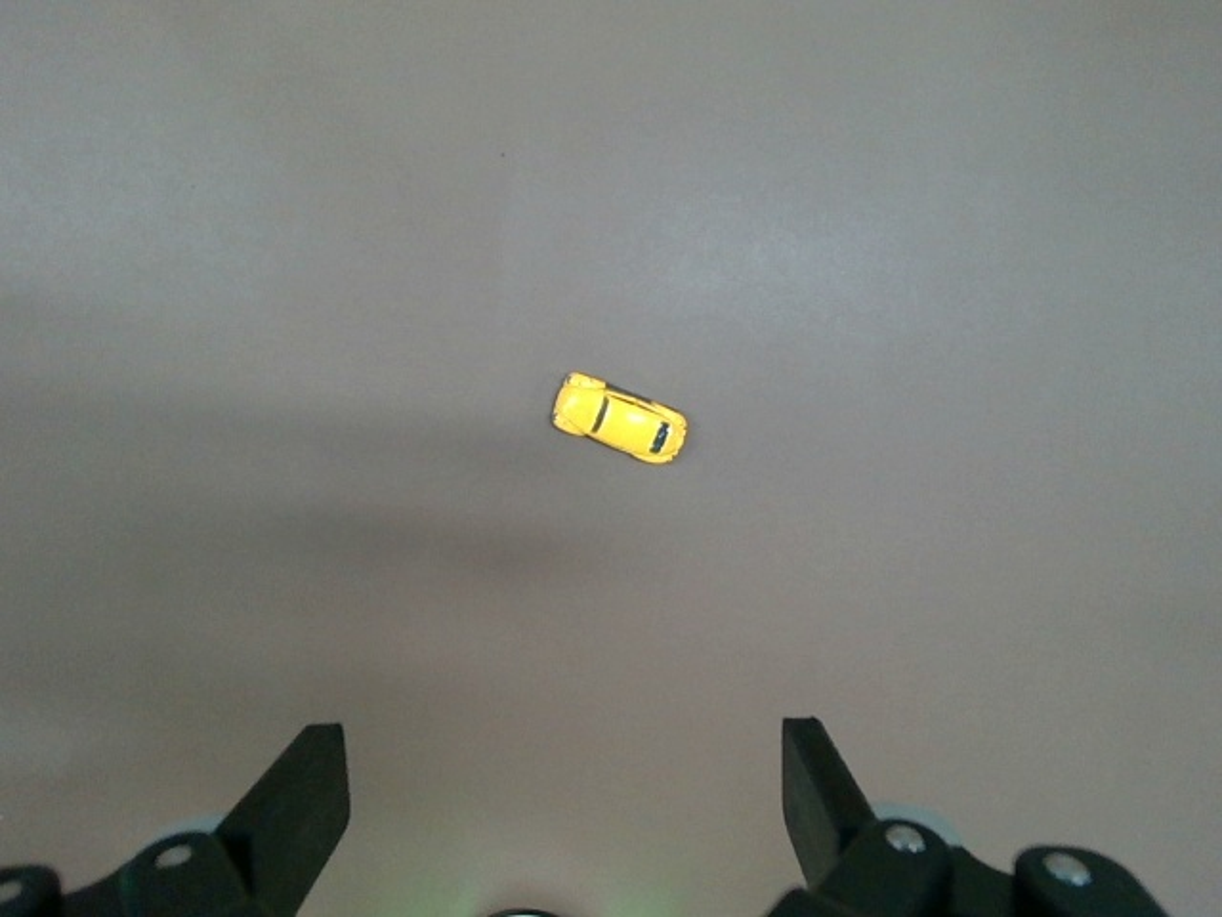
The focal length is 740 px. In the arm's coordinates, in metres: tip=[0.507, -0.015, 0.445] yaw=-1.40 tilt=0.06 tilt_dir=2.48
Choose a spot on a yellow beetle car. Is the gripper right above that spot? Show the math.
Yellow beetle car: at (625, 421)
Spot straight below the gripper: (621, 452)
Offset right in the image ≈ 0.004 m
Offset up in the image ≈ 0.026 m
Image right, in the arm's axes = (cos(yaw), sin(yaw)) = (cos(-1.40), sin(-1.40)) = (0.170, -0.985)
Image up, in the arm's axes = (-sin(yaw), cos(yaw)) = (0.985, 0.170)
Move = offset right × image right + offset up × image up = 0.004 × (0.170, -0.985) + 0.026 × (0.985, 0.170) = (0.026, 0.000) m
Target = tip + move = (0.507, -0.015) + (0.026, 0.000) = (0.533, -0.015) m
Length of the move = √(0.026² + 0.000²) = 0.026 m
Lined up (within 0.02 m)? 0.026 ≥ 0.02, so no
